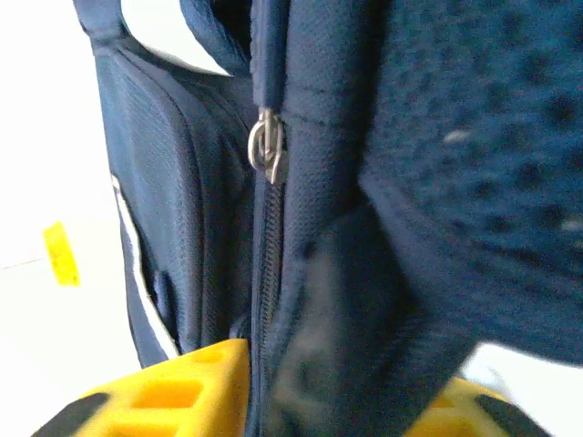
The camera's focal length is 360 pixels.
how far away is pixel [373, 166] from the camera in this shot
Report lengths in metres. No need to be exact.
0.07 m.

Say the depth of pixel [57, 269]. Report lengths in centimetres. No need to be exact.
45 cm.

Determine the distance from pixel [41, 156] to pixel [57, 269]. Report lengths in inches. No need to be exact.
6 in.

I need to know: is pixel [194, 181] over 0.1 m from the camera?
Yes.

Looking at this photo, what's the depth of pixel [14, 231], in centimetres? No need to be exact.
59 cm.

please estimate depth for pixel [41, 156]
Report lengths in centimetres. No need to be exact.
49 cm.

